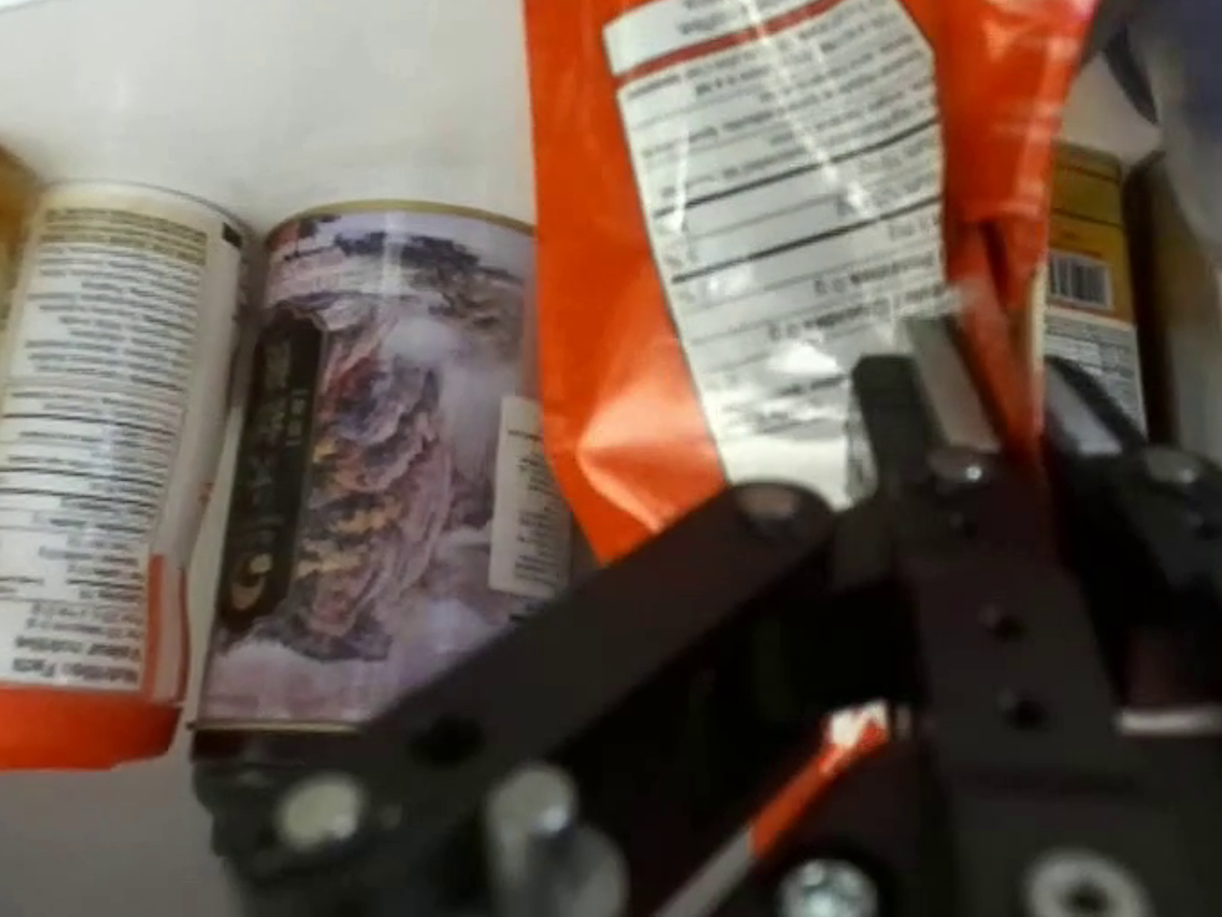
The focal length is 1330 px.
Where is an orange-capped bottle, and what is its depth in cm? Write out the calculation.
Pixel: (87, 467)
Endpoints: (33, 768), (134, 187)
Size in the image = sqrt((134 - 33)**2 + (768 - 187)**2) = 590 px
Physical size ~ 14.2 cm
Depth = focal length * physical size / size in the image = 1330 * 14.2 / 590 = 32.0 cm
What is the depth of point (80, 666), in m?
0.31
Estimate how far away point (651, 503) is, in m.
0.18
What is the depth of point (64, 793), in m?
0.46
